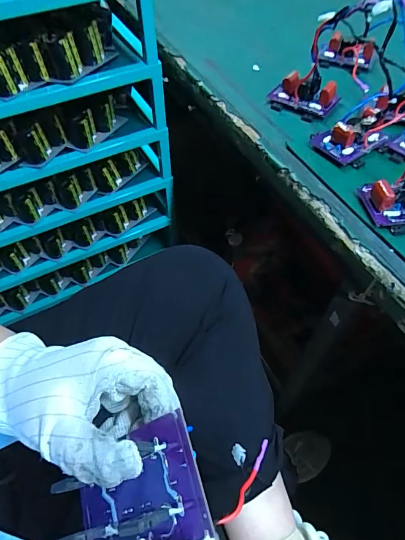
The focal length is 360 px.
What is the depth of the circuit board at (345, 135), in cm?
48.4
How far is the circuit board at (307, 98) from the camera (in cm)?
53.7
